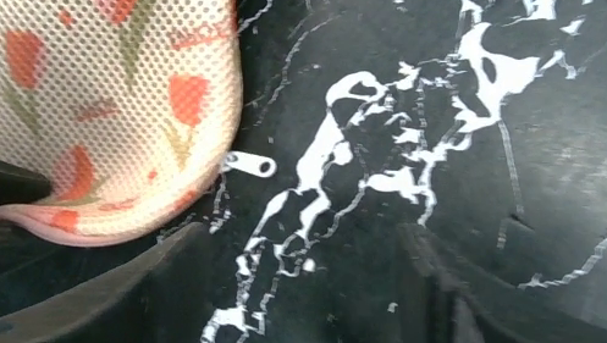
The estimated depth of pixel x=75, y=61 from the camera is 212 millimeters.
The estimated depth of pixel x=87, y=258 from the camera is 244 millimeters.
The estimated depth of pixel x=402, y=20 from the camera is 191 millimeters.
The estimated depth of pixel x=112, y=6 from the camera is 201 millimeters.
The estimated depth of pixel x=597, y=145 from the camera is 159 millimeters.
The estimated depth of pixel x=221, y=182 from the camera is 217 millimeters.
